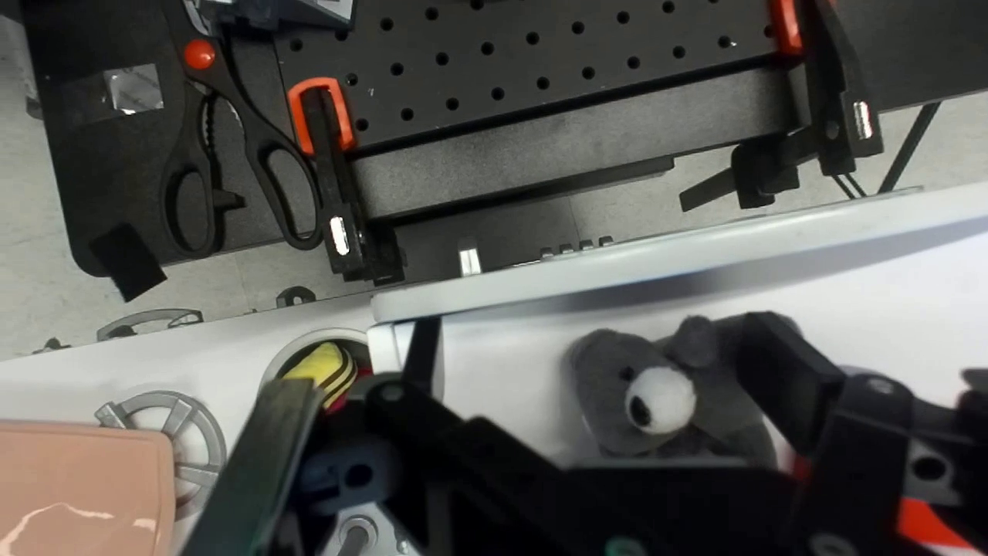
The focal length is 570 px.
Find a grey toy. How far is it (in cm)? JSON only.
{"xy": [667, 406], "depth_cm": 15.0}
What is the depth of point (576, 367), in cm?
18.6
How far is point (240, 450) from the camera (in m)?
0.10
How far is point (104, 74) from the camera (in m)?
0.32
